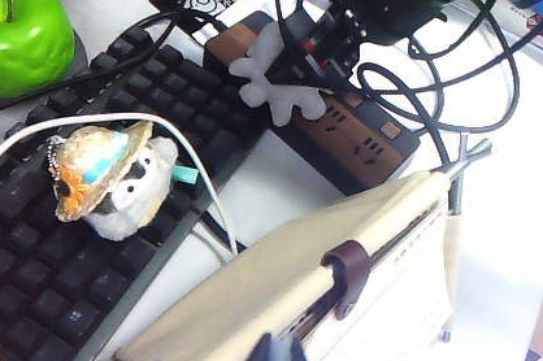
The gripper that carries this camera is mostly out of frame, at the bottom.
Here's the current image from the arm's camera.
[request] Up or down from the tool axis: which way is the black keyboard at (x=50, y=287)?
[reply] down
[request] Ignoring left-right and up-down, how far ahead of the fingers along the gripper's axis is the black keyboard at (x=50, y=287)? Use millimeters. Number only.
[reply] 186
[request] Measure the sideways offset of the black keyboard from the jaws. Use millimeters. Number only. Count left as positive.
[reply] +161
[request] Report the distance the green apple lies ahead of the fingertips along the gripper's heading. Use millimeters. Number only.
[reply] 303
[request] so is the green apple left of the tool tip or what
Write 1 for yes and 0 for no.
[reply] 1
